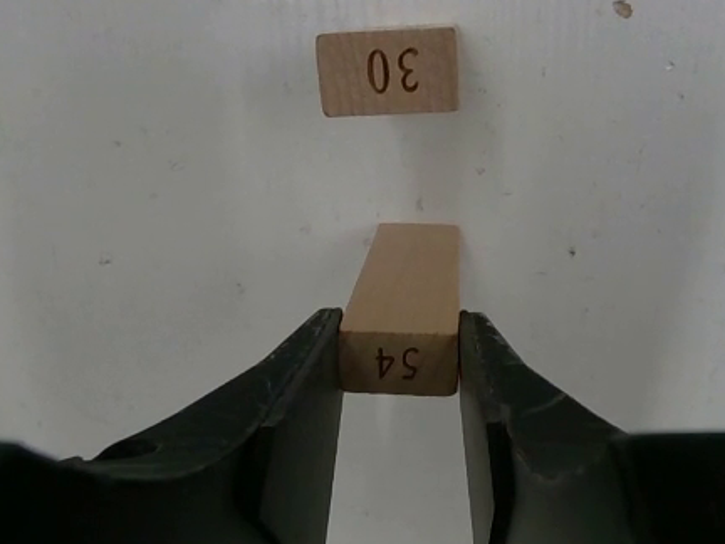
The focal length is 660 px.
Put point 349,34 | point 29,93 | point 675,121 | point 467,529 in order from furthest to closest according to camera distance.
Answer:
point 29,93 → point 675,121 → point 349,34 → point 467,529

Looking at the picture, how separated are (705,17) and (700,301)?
84 mm

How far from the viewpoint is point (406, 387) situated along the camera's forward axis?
0.452 feet

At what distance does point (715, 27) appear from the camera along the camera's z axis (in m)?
0.167

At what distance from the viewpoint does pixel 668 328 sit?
20.0 centimetres

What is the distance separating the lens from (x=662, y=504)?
0.032 metres

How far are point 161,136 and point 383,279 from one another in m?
0.086

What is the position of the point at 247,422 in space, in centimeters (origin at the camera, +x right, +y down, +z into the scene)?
(-1.5, 1.9, 8.8)

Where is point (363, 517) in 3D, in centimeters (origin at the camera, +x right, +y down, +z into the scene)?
(0.1, 8.9, 24.1)

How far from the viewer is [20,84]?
0.657 ft

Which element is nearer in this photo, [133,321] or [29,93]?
[29,93]

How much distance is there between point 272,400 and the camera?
0.095 m

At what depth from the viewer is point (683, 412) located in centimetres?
20.9

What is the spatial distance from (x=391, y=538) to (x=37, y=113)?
185mm

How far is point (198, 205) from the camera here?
20.6 centimetres

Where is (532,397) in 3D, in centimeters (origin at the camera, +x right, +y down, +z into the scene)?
(2.4, 1.8, 9.2)

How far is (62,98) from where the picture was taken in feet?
0.656

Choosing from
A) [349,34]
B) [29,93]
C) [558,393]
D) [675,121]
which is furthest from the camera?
[29,93]

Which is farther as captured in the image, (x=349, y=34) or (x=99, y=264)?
(x=99, y=264)

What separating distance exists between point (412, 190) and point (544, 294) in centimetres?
5.3

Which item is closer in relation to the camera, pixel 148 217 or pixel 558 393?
pixel 558 393

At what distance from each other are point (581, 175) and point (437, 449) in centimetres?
10.5

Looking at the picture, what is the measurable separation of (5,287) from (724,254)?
0.229 metres
